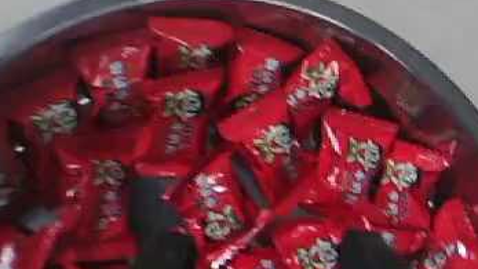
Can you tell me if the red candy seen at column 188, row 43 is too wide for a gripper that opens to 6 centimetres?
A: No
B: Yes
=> A
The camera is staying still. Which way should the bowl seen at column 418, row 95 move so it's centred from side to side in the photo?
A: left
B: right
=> A
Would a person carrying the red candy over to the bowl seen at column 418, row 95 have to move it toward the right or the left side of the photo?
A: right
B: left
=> A
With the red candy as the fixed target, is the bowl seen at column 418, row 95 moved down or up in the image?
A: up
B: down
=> A
